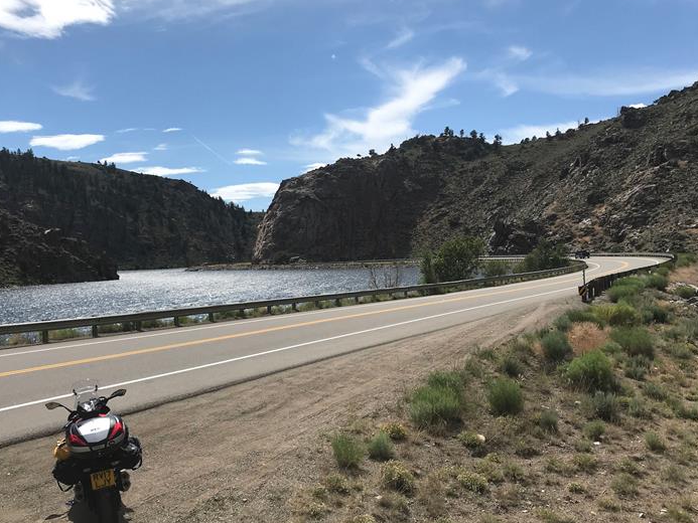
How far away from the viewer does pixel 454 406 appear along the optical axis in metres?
8.36

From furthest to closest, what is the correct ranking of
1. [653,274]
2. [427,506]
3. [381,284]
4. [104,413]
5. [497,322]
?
[381,284]
[653,274]
[497,322]
[427,506]
[104,413]

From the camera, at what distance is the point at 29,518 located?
15.3ft

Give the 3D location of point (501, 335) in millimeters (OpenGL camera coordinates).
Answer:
(4305, -2106, -15354)

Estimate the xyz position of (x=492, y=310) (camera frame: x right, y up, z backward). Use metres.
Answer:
(5.82, -2.00, -22.07)

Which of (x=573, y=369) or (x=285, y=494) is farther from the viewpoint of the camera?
(x=573, y=369)

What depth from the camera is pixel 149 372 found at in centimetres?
1023

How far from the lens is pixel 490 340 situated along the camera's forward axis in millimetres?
14574

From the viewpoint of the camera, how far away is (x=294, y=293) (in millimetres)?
64103

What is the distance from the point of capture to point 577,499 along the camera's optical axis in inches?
250

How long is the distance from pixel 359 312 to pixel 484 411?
13334 millimetres

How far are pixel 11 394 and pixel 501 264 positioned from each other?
181ft

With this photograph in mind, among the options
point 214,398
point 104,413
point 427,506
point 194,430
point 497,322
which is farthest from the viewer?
point 497,322

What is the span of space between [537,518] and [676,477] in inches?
115

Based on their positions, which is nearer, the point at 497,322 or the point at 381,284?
the point at 497,322

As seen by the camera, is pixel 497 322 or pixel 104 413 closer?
pixel 104 413

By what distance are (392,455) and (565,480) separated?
221cm

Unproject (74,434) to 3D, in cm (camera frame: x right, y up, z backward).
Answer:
(-228, -144, -434)

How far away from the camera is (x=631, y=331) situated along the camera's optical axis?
15888 mm

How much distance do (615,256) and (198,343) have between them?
263 feet

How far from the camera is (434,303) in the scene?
2596cm

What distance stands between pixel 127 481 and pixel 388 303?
74.8ft

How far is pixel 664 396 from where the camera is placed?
11.1m
